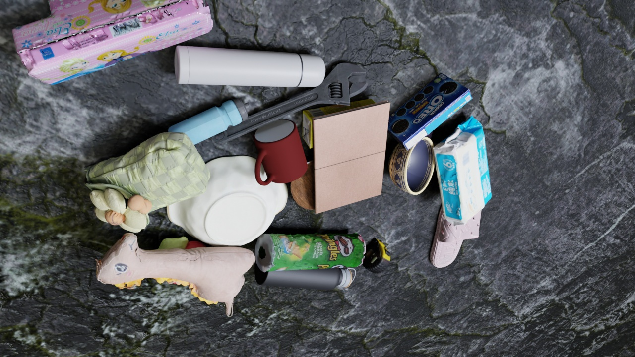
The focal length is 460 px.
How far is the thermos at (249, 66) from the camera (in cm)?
68.2
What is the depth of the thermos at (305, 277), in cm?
95.3
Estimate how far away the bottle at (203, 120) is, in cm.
70.8
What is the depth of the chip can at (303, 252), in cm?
89.3
